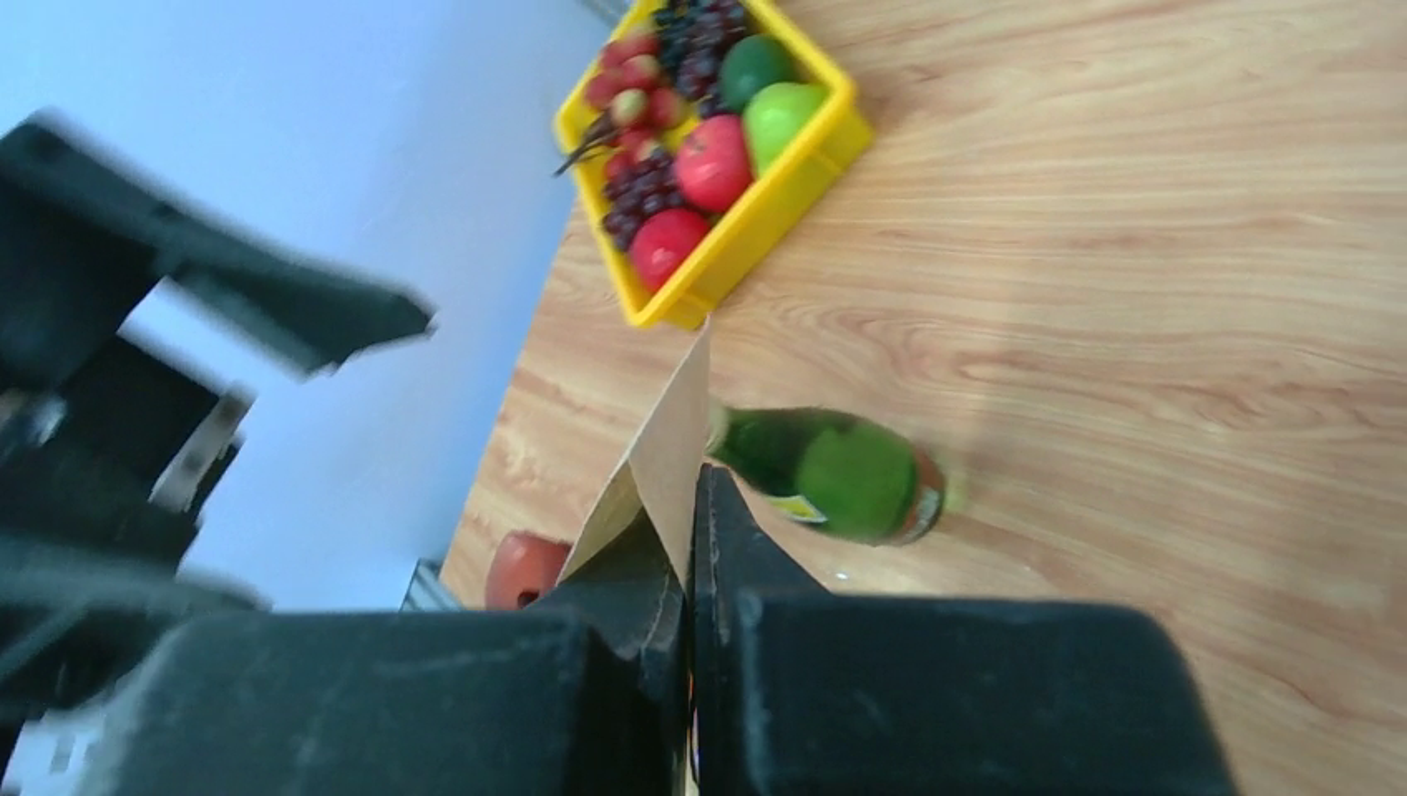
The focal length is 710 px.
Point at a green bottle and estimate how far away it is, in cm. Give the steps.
Position in the image: (833, 468)
Edges: (805, 524), (842, 414)
Apparent span = sqrt((842 - 805)^2 + (524 - 414)^2) = 116 px
True span: about 5.9 cm
Depth = focal length * true span / apparent span = 710 * 5.9 / 116 = 36.1 cm
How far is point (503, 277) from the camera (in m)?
0.865
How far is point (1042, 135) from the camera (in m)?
0.434
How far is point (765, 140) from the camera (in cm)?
52.7
